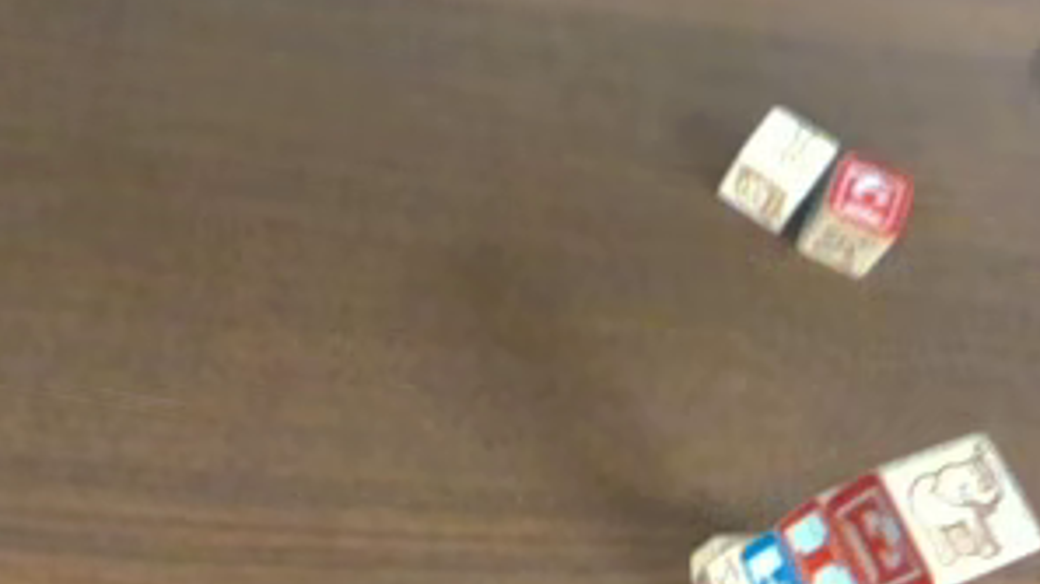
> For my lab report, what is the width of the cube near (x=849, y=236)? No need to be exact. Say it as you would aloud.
Thirty-two millimetres
